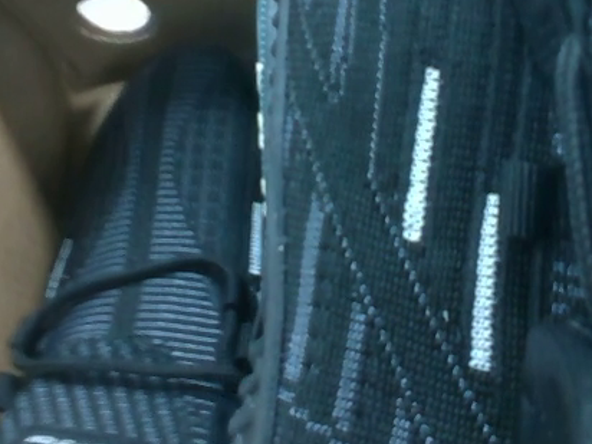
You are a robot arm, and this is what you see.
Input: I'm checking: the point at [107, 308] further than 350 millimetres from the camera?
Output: no
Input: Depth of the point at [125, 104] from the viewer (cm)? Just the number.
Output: 29.7
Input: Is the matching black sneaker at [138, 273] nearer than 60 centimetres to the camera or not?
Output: yes
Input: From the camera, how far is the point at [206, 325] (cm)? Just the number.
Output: 23.8
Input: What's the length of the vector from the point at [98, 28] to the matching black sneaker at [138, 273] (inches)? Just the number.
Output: 4.7
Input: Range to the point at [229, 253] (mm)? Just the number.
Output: 253
